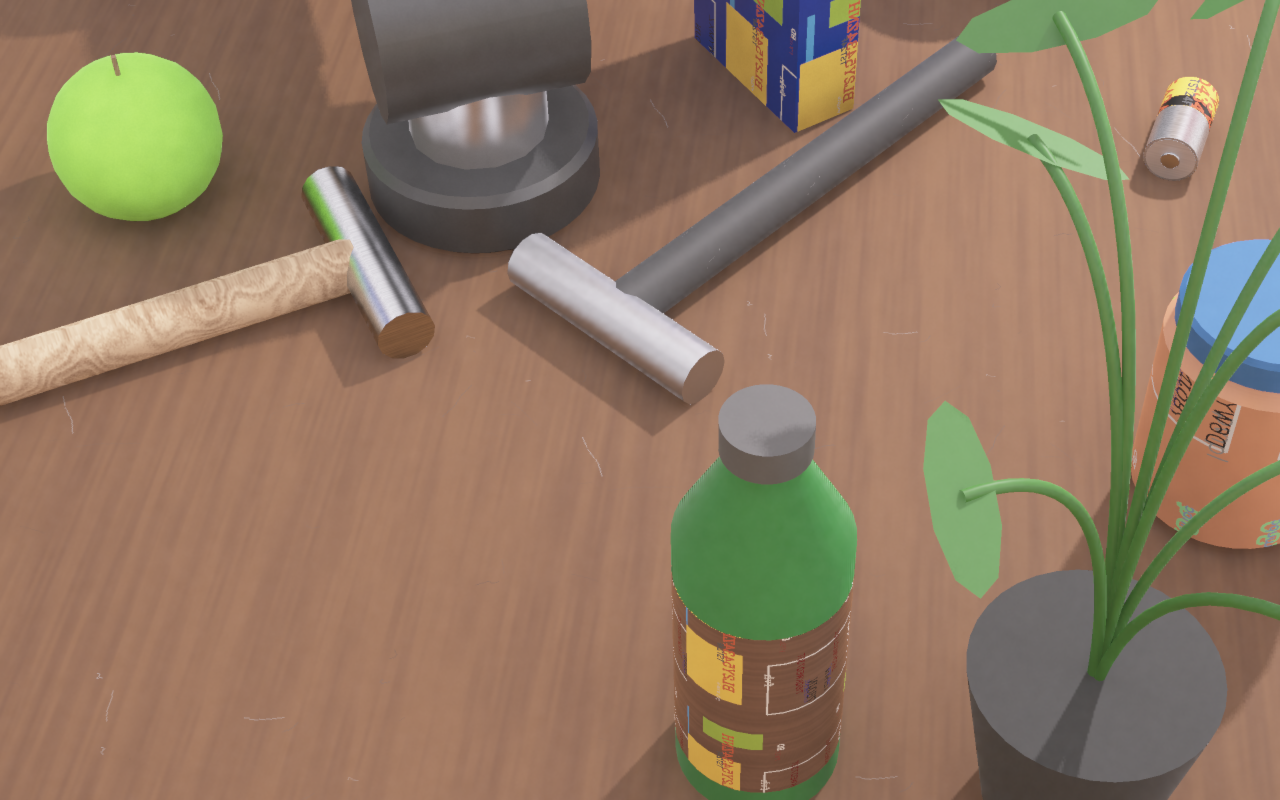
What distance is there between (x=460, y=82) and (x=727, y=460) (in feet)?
1.05

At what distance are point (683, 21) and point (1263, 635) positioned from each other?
1.514ft

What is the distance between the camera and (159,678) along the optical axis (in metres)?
0.75

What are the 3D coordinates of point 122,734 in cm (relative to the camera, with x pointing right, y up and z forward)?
(-19.6, -12.7, 73.7)

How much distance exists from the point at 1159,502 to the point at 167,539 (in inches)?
16.30

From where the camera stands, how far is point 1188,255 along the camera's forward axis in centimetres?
90.1

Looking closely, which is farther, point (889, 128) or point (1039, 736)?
point (889, 128)

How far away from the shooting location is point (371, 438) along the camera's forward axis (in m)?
0.84

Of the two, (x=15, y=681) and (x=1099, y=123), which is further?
(x=15, y=681)

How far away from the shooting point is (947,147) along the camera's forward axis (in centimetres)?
95.8

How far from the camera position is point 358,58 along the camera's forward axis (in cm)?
102.1

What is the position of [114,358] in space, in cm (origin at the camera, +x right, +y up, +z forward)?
(-23.1, 1.8, 85.4)

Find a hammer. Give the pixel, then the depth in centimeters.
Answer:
[730,233], 88.6 centimeters

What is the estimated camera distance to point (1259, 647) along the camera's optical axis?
0.75 meters

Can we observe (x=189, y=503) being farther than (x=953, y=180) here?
No

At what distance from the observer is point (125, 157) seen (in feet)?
2.90

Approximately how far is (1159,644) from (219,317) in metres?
0.43

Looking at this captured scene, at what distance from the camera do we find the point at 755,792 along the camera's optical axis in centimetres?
69.5
